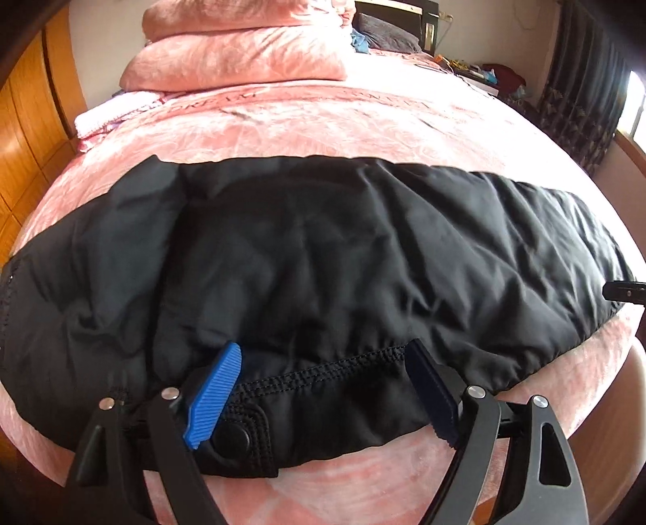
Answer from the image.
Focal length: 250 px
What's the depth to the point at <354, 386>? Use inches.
4.2 in from the camera.
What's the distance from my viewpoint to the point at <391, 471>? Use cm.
That's 9.9 cm.
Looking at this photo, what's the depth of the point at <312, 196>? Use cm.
Close to 15.6 cm.
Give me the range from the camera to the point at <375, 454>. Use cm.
The depth is 10.5 cm.
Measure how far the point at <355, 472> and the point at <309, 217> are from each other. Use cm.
Somewhere around 14.8 cm.
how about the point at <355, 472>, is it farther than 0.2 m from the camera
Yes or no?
no
